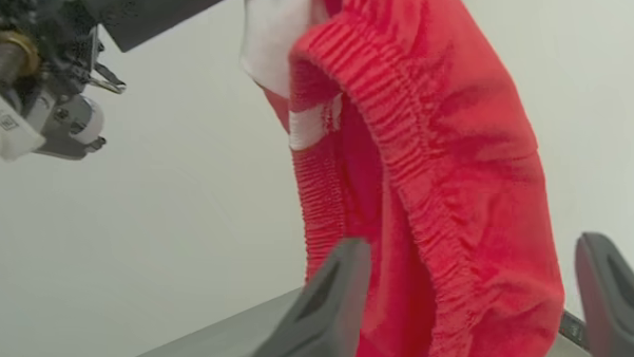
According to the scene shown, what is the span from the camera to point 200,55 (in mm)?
724

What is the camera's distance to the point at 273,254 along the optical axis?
0.88m

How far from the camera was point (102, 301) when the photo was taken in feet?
2.48

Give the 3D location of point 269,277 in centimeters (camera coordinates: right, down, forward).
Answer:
(-7.5, 16.2, 88.4)

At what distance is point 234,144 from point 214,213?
104 millimetres

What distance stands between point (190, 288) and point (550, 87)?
1.988 feet

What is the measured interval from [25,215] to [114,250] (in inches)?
4.28

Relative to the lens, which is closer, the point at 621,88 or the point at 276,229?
the point at 621,88

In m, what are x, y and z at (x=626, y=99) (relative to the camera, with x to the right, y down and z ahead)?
(0.399, -0.108, 0.629)

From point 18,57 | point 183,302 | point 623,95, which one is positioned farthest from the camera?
point 183,302

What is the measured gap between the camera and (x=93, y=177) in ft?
2.29

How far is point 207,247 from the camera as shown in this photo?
0.81 m

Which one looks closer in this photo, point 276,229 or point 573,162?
point 573,162

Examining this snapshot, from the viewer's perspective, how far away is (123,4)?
0.19 m

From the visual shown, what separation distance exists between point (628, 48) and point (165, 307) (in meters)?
0.73

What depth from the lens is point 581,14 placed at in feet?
2.19

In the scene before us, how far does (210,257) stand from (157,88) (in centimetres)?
25.1

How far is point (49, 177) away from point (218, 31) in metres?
0.26

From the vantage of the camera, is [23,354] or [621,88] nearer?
[621,88]

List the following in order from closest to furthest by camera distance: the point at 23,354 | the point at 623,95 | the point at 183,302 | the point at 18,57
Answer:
1. the point at 18,57
2. the point at 623,95
3. the point at 23,354
4. the point at 183,302

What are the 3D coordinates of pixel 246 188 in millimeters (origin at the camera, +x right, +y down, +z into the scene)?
(-99, 17, 815)

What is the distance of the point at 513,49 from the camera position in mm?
780

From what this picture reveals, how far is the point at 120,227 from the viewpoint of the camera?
0.74m
